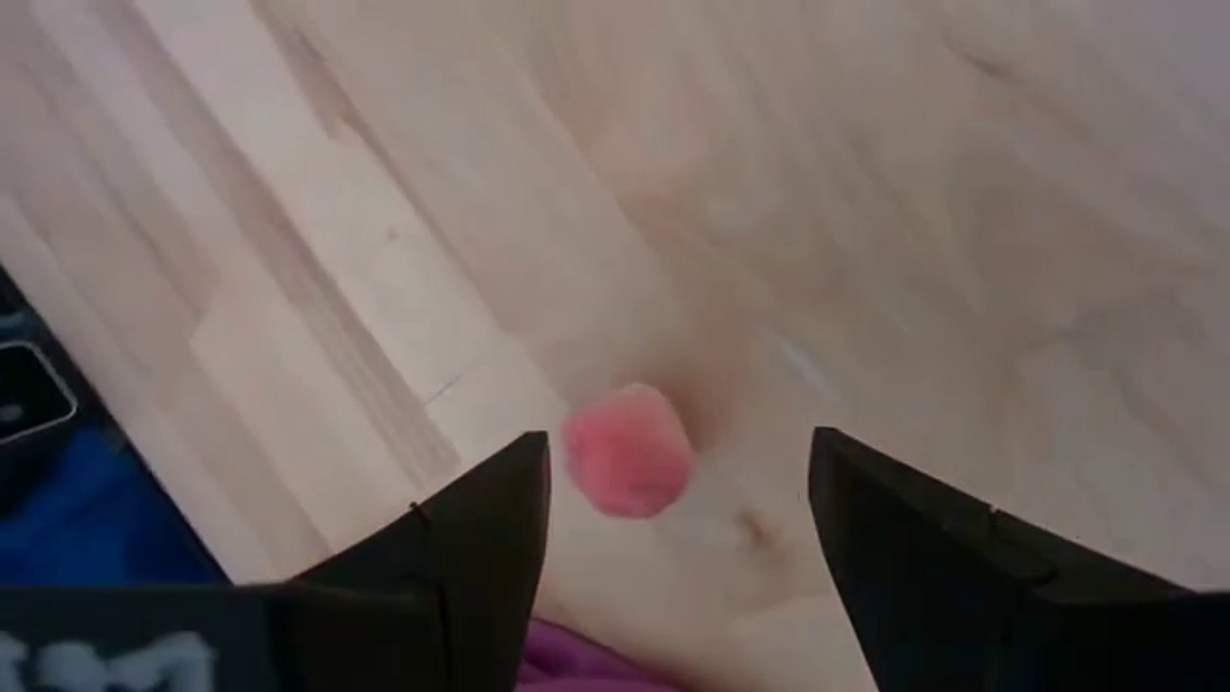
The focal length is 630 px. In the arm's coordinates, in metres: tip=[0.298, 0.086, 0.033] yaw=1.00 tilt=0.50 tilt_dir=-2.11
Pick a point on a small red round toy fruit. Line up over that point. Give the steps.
Small red round toy fruit: at (629, 458)
Spot straight below the gripper: (737, 387)
Gap right in the image ≈ -0.015 m
Gap up in the image ≈ -0.011 m
Image right, in the arm's axes = (cos(yaw), sin(yaw)) = (cos(1.00), sin(1.00)) = (0.540, 0.841)
Image up, in the arm's axes = (-sin(yaw), cos(yaw)) = (-0.841, 0.540)
Move = gap right · image right + gap up · image up = -0.015 · (0.540, 0.841) + (-0.011) · (-0.841, 0.540) = (0.001, -0.019) m
Goal = tip + move = (0.298, 0.086) + (0.001, -0.019) = (0.299, 0.067) m
Length of the move = √(0.001² + (-0.019)²) = 0.019 m
Already lined up (within 0.02 m)? 0.019 < 0.02, so yes
